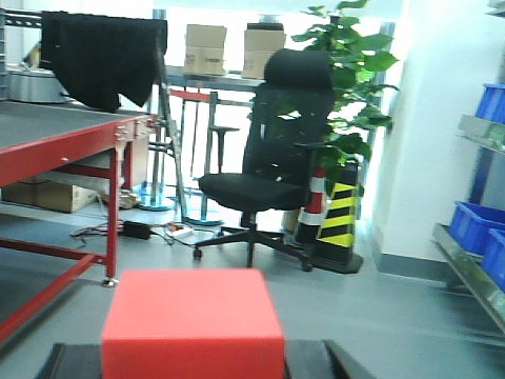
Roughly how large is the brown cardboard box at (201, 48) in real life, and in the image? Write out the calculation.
Real size ≈ 23.7 cm
Opposite edges: (186, 48), (223, 50)
Apparent size = √((223 − 186)² + (50 − 48)²) = 37 px
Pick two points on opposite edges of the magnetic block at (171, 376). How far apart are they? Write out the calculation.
Real size ≈ 3.3 cm
Opposite edges: (103, 376), (282, 376)
Apparent size = 282 − 103 = 179 px
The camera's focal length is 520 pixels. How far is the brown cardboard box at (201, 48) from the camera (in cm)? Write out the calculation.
Depth = focal length × real size ÷ apparent size = 520 × 23.7 ÷ 37 = 333.1 cm
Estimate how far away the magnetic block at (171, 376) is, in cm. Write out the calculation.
Depth = focal length × real size ÷ apparent size = 520 × 3.3 ÷ 179 = 9.6 cm
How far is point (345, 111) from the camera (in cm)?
326.7
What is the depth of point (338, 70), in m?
2.971
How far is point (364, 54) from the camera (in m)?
3.094
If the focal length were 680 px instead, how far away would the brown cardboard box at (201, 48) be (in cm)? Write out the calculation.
Depth = focal length × real size ÷ apparent size = 680 × 23.7 ÷ 37 = 435.6 cm
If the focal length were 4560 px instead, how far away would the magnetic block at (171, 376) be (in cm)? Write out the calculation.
Depth = focal length × real size ÷ apparent size = 4560 × 3.3 ÷ 179 = 84.1 cm
